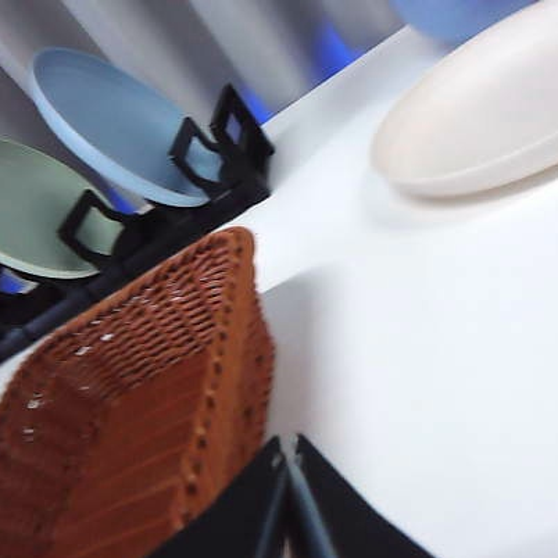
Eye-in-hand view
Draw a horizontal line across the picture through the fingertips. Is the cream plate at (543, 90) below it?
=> No.
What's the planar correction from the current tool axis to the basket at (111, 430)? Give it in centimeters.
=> The sideways and vertical offset from the gripper's axis to the basket at (111, 430) is 11.4 cm left and 13.3 cm down.
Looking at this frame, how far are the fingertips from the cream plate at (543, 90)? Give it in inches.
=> The fingertips are 14.3 in from the cream plate at (543, 90).
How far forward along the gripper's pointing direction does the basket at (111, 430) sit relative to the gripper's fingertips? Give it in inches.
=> About 9.8 in.
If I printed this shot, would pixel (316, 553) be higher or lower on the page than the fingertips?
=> In the shot, pixel (316, 553) appears lower than the fingertips.
